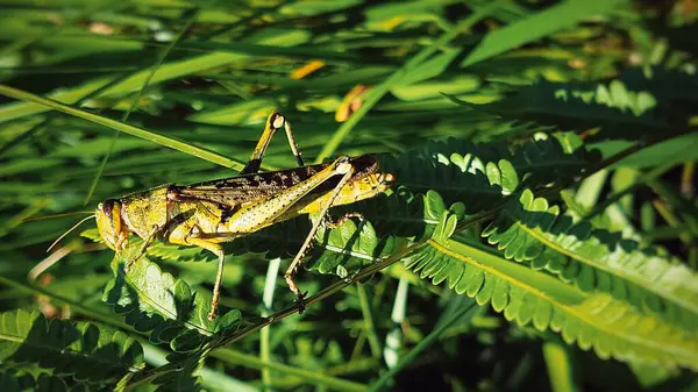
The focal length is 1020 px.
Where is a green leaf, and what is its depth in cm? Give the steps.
Position in the image: (556, 306)
Edges: (417, 252), (696, 360)
Apparent span = √((696 - 417)² + (360 - 252)²) = 299 px
Physical span ≈ 5.3 cm
Depth = focal length × physical span / apparent span = 1020 × 5.3 / 299 = 18.1 cm
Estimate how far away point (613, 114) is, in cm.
23.2
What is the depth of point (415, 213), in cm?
19.7
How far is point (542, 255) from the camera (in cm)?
19.2
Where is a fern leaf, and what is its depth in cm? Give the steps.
Position in the image: (163, 305)
Edges: (112, 268), (214, 334)
Apparent span = √((214 - 112)² + (334 - 268)²) = 121 px
Physical span ≈ 2.2 cm
Depth = focal length × physical span / apparent span = 1020 × 2.2 / 121 = 18.5 cm
